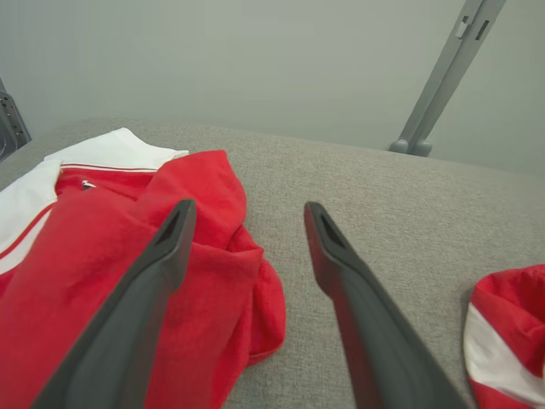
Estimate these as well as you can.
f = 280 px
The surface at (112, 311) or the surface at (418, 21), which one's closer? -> the surface at (112, 311)
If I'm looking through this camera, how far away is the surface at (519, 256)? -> about 23.9 centimetres
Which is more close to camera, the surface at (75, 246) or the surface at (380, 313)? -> the surface at (380, 313)
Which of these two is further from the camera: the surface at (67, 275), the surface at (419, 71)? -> the surface at (419, 71)
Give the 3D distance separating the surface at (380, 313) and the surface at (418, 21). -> about 58.1 centimetres
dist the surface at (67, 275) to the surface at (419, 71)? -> about 63.9 centimetres
